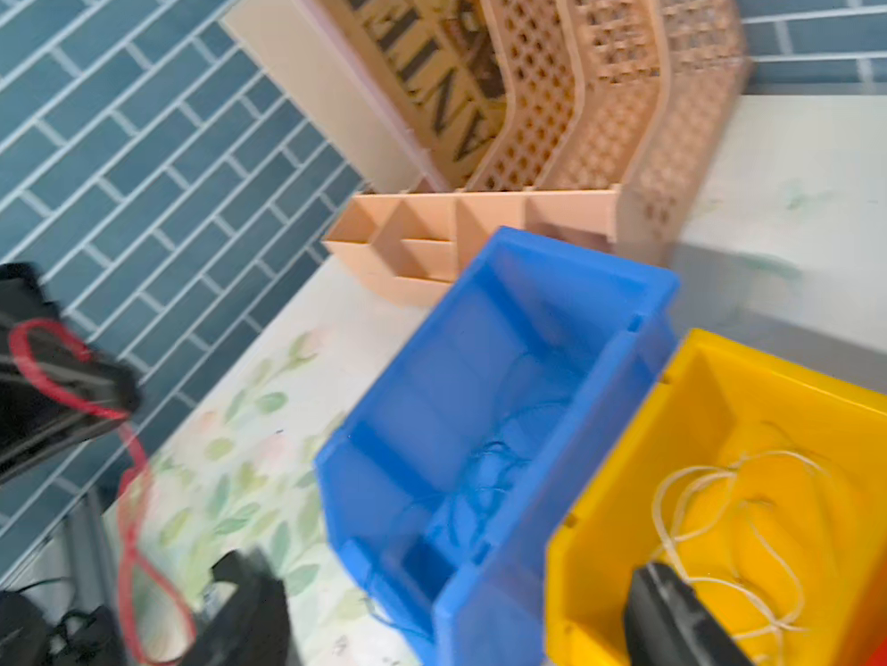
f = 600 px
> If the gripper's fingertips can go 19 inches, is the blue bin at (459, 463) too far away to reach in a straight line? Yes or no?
No.
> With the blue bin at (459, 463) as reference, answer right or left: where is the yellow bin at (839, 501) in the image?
Right.
